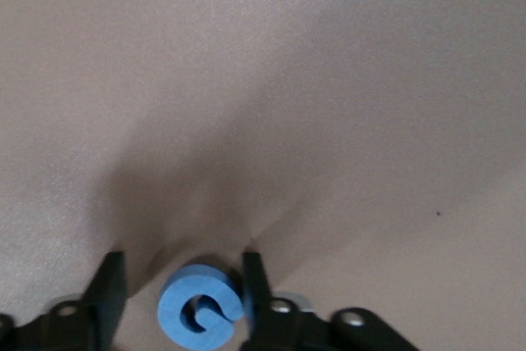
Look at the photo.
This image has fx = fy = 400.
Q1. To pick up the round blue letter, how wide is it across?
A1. 1.2 inches

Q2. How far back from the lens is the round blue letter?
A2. 5.9 inches

